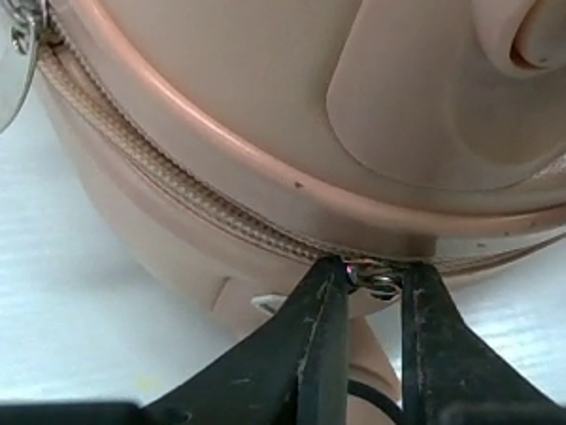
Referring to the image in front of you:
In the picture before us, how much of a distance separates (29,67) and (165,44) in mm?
43

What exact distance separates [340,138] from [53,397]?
6.14 inches

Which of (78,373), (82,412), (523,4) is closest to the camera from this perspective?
(82,412)

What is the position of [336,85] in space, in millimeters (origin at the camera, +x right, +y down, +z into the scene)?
(7, -18, 108)

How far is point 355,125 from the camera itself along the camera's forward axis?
11.2 centimetres

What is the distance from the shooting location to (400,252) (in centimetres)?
13.7

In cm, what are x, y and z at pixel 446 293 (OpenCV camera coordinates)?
(2.7, 1.3, 12.6)

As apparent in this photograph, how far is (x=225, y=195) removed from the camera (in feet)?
0.460

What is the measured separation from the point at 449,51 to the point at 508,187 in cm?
3.7

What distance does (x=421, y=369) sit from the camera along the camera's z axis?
0.309 feet

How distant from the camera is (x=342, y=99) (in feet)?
0.356

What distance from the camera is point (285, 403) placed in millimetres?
85

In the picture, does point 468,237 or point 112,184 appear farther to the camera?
point 112,184

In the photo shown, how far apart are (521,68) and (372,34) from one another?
0.065 feet

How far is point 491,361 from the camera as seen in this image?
95mm

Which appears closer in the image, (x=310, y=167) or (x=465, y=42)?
(x=465, y=42)

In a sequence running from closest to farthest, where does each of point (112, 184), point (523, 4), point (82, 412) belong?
1. point (82, 412)
2. point (523, 4)
3. point (112, 184)

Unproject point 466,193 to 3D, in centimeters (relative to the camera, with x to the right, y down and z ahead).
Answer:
(3.0, -0.4, 12.3)

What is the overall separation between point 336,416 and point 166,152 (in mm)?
56

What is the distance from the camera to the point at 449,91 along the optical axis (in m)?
0.101

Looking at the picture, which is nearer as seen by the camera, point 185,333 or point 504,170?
point 504,170

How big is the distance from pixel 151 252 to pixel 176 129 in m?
0.069

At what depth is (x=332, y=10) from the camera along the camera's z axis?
99mm
